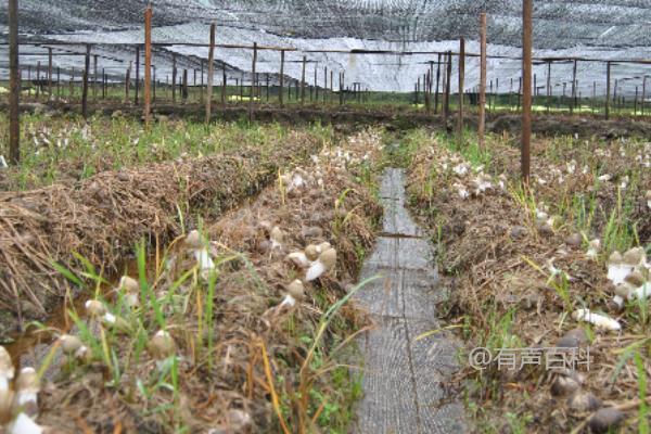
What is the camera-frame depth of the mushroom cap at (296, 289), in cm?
216.8
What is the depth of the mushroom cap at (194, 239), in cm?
225.4
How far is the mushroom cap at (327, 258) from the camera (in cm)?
232.4
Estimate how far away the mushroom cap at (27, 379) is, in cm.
141.8
